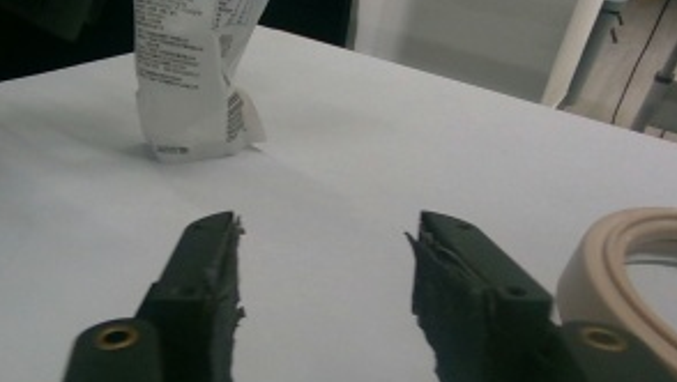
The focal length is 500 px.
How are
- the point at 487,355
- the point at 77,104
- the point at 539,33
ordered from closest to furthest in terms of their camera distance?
the point at 487,355 → the point at 77,104 → the point at 539,33

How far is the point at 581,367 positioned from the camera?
0.212 feet

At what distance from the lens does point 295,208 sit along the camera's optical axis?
0.291 m

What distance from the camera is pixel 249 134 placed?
0.333 m

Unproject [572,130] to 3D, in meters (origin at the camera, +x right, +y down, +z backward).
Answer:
(0.196, -0.050, -0.450)

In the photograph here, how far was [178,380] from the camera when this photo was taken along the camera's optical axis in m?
0.071

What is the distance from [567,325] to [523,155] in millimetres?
339

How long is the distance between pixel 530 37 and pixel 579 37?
0.400m

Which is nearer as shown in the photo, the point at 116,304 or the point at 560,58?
the point at 116,304

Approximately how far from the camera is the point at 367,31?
1.846m

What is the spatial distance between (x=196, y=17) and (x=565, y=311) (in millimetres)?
237

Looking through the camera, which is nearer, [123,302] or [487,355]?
[487,355]

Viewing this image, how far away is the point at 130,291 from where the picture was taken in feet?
0.703

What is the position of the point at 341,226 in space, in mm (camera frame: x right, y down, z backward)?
(1, 20, -281)

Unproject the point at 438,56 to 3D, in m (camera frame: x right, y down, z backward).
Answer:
(0.331, -0.451, -1.767)

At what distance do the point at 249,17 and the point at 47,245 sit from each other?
17.0 cm

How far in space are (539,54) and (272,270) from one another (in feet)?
5.292

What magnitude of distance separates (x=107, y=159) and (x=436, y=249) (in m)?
0.272

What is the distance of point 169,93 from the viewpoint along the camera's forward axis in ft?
0.952

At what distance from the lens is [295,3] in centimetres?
155.0

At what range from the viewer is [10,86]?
0.383m

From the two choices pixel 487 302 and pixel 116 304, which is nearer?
pixel 487 302

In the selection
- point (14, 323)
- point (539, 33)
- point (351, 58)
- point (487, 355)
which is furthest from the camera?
point (539, 33)
